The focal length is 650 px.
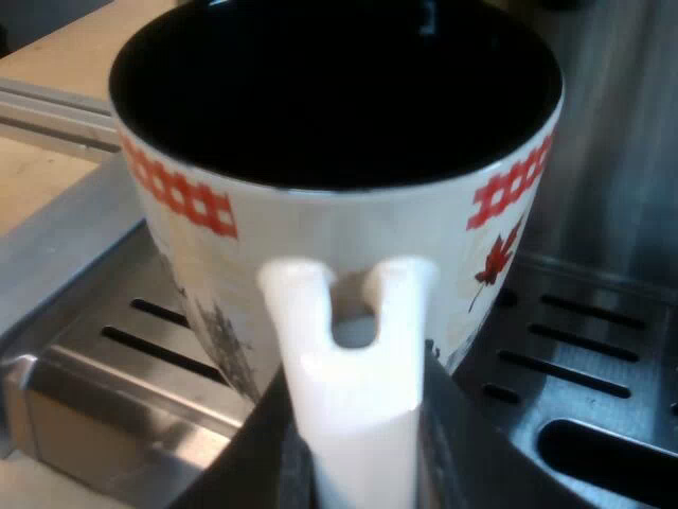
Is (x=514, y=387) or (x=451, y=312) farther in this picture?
(x=514, y=387)

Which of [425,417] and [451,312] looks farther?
[451,312]

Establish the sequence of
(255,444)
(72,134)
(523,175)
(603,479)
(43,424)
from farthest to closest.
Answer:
1. (72,134)
2. (43,424)
3. (603,479)
4. (523,175)
5. (255,444)

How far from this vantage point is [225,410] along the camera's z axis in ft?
0.683

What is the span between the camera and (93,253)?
0.928 ft

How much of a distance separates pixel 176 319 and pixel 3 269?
0.090 m

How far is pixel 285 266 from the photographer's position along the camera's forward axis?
0.101 m

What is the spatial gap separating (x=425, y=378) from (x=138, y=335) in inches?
6.52

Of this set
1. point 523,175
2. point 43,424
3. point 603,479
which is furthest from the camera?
point 43,424

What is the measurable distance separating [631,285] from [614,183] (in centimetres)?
4.1

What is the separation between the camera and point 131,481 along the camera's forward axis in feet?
0.704

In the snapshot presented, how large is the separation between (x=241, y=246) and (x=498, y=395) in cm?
13.5

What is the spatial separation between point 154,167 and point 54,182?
351 millimetres

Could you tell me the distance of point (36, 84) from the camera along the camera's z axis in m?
0.529

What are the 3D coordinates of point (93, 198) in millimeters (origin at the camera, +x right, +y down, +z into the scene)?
(-123, -32, 315)

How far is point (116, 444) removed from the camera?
210mm

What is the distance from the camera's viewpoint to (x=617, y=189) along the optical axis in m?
0.223

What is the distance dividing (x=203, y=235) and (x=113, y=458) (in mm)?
139

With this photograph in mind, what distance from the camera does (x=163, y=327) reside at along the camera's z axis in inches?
9.37

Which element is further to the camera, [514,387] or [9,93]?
[9,93]

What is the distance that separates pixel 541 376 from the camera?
0.212 metres

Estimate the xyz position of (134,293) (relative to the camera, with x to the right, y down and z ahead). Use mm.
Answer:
(-83, 11, 253)

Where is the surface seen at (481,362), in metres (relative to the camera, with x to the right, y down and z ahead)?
(0.045, 0.032, 0.217)
